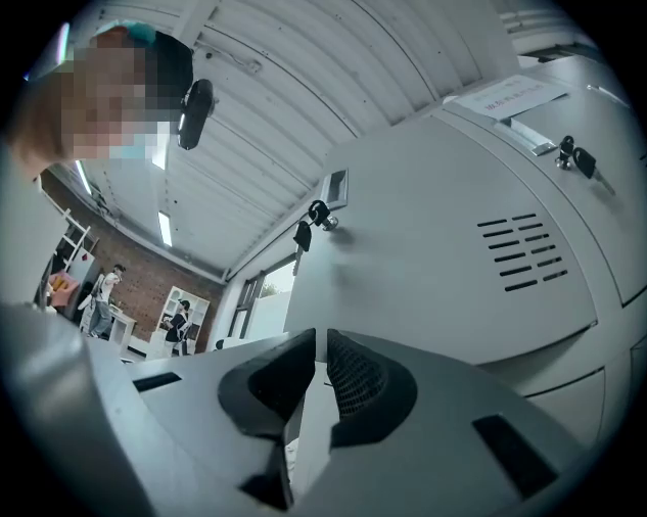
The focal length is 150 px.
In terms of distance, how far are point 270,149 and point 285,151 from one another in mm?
157

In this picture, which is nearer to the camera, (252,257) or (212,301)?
(252,257)

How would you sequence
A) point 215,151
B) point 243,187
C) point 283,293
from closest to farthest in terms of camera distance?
point 215,151 → point 243,187 → point 283,293

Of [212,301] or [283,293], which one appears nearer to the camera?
[283,293]

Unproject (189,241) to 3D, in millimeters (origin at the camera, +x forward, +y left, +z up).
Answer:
(2900, 3088, 388)

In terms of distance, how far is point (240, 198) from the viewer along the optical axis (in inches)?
71.71

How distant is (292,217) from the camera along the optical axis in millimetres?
1760

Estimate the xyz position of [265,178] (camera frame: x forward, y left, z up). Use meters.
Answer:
(1.554, 0.650, 0.898)

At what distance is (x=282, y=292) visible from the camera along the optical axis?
2.047 metres

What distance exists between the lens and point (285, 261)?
7.836 ft

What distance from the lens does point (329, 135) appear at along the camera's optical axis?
3.696ft

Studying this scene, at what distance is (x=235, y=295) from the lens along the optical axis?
3174mm

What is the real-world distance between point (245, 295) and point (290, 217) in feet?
7.583

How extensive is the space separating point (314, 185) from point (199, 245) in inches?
123.78

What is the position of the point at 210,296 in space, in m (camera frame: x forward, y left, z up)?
(3.449, 2.959, -1.005)

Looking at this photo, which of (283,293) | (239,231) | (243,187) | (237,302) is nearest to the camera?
(243,187)

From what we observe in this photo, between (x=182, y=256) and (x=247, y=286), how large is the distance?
195.9cm

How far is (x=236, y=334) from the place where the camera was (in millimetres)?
2597

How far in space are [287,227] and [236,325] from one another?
2.391 metres

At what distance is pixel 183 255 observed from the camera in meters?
3.134

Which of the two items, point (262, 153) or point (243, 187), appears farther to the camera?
point (243, 187)

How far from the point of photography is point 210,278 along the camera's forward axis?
356.3cm

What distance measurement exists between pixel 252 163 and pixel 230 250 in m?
2.185
